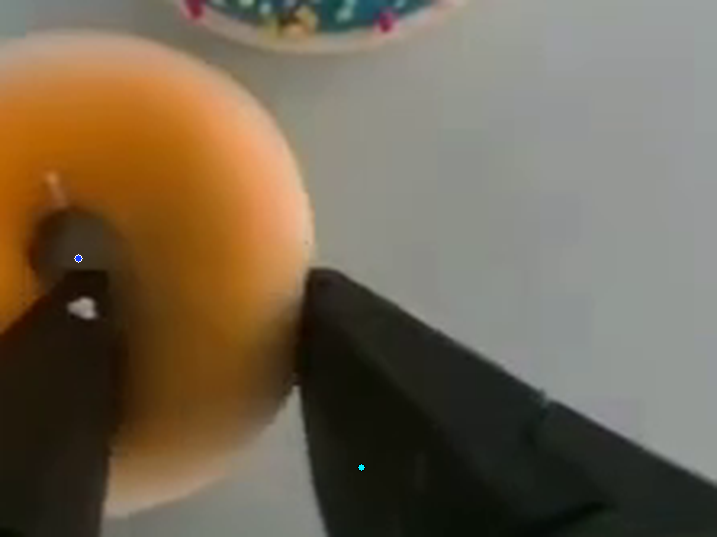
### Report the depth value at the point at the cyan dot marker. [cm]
9.3 cm

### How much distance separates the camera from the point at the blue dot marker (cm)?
10.1 cm

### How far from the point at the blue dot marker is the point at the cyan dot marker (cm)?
3.3 cm

